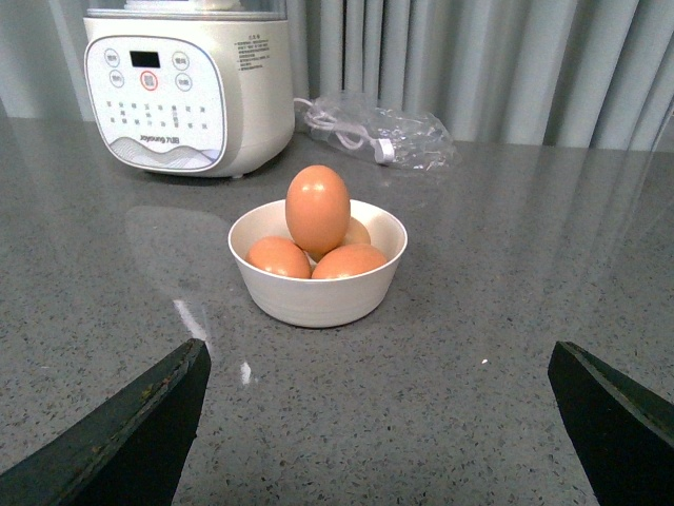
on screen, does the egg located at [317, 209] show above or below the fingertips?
Above
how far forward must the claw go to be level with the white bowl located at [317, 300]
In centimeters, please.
13 centimeters
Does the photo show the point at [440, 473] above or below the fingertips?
Below
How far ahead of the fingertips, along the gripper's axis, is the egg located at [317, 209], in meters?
0.17 meters
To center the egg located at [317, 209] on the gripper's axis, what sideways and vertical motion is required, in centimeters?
Left: 2 centimeters and down: 4 centimeters
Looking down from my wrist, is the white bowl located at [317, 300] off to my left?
Yes
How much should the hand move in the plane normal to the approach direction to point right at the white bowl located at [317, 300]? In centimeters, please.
Left: 2 centimeters and down: 8 centimeters
